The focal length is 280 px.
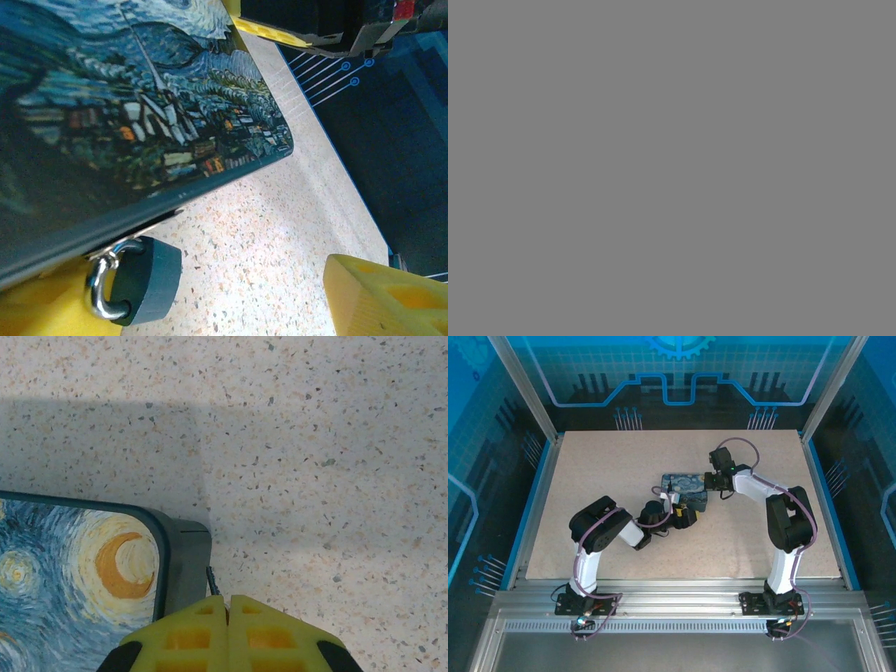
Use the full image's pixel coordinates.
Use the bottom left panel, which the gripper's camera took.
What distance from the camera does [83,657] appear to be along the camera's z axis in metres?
0.08

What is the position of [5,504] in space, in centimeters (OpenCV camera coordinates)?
(-7.2, 0.0, 9.2)

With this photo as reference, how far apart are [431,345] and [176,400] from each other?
14.0 centimetres

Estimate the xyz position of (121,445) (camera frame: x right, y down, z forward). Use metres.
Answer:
(-0.062, -0.035, 0.169)

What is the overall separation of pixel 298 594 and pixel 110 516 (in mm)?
104

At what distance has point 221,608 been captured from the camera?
81mm

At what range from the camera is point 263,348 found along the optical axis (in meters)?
0.16

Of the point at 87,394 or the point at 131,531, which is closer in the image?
the point at 131,531

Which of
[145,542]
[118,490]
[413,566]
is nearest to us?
[145,542]

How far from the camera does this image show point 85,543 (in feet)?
0.29

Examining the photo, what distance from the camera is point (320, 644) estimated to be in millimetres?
62

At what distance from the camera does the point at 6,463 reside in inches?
7.12

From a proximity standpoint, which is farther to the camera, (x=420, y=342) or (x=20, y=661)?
(x=420, y=342)

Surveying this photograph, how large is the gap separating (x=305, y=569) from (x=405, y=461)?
0.08 meters

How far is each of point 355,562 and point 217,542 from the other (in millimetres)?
72

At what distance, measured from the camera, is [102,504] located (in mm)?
89

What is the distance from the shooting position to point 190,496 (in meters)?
0.16
